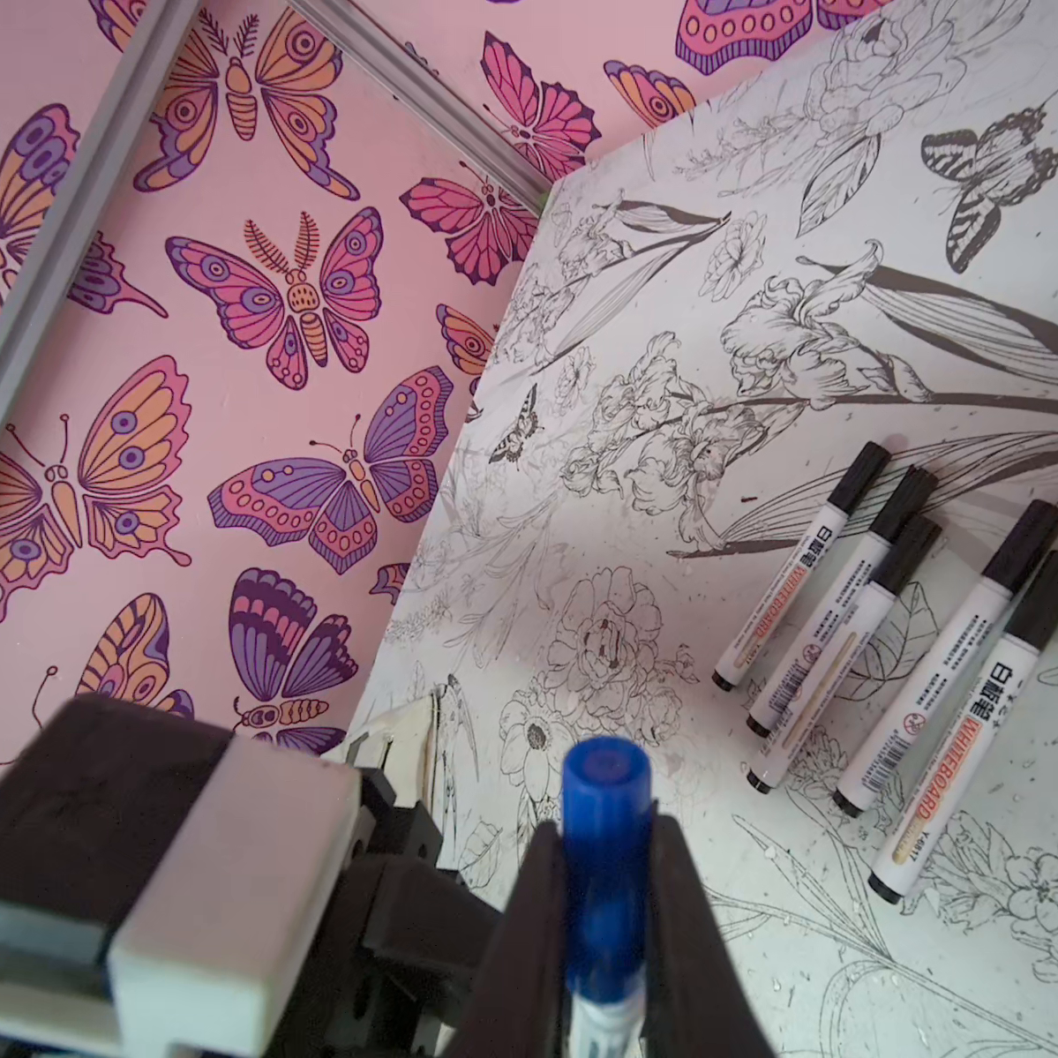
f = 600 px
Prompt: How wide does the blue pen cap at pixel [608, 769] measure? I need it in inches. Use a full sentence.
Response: Width-wise, the blue pen cap at pixel [608, 769] comes in at 0.4 inches.

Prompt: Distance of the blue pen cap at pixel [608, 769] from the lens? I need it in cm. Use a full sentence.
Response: Along the camera's viewing axis, the blue pen cap at pixel [608, 769] is 8.3 centimeters out.

